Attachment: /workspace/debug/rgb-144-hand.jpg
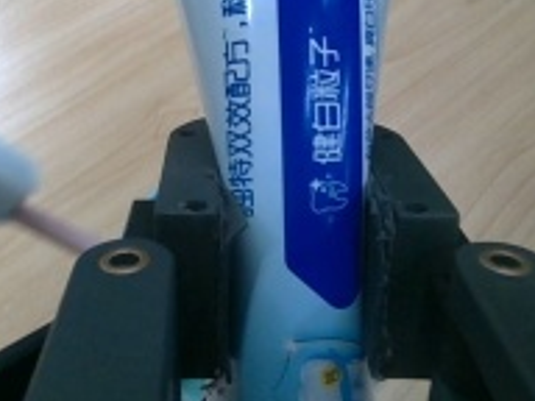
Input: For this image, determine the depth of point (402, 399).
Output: It's 0.256 m away.
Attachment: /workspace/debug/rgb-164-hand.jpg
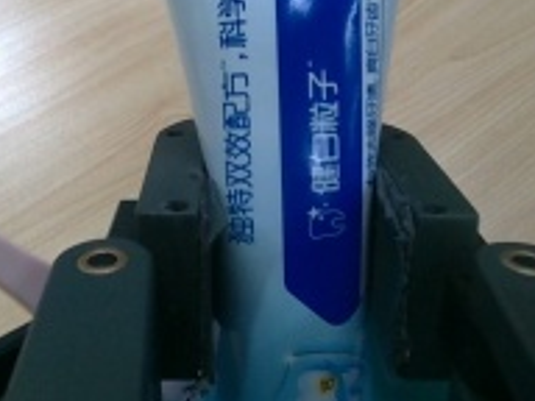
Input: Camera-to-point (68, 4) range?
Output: I'd estimate 0.322 m.
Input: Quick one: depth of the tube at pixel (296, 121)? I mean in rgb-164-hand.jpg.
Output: Roughly 0.084 m from the viewpoint.
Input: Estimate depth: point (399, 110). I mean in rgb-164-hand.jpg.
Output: It's 0.280 m away.
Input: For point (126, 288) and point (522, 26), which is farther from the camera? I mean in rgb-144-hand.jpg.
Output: Point (522, 26) is farther.
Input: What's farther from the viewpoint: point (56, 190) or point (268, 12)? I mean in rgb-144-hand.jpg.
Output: Looks like point (56, 190).
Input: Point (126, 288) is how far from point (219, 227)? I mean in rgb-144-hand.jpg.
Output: Close to 0.016 m.
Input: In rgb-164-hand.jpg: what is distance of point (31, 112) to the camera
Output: I'd say 0.273 m.
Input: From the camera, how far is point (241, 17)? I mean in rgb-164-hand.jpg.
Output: Its depth is about 0.081 m.
